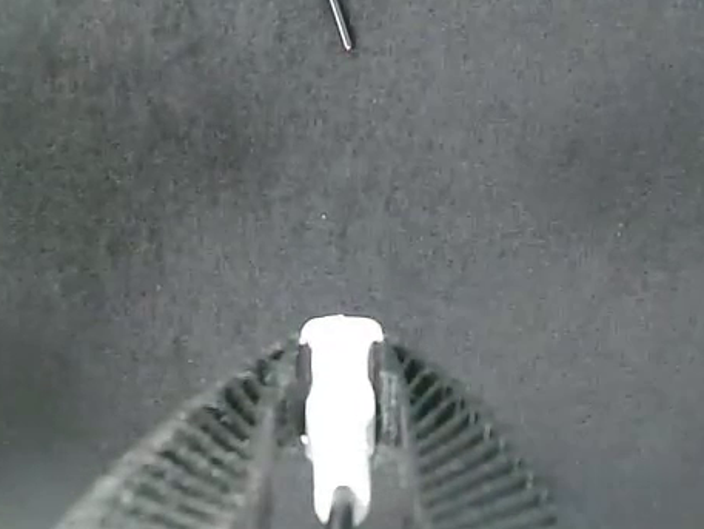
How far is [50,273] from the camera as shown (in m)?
0.231

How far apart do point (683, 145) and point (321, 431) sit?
154 millimetres

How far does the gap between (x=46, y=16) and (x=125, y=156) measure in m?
0.046

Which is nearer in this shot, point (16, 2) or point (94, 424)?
point (16, 2)

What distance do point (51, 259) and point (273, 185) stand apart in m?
0.076

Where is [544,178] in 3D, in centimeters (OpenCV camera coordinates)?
(6.0, -2.7, 21.5)

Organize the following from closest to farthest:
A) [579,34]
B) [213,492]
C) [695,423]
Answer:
[213,492]
[579,34]
[695,423]

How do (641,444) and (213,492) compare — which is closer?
(213,492)

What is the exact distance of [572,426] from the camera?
0.237 metres

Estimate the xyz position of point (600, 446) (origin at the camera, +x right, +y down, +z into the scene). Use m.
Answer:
(0.085, 0.062, 0.238)

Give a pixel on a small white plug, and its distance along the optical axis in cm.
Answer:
(341,437), 11.6 cm

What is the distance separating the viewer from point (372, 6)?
204mm

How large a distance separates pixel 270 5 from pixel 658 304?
15.3cm

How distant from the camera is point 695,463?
0.781 ft

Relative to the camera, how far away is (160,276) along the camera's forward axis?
0.229 m

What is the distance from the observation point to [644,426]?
0.773ft

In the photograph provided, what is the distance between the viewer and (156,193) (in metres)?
0.222

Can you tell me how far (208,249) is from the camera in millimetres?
226
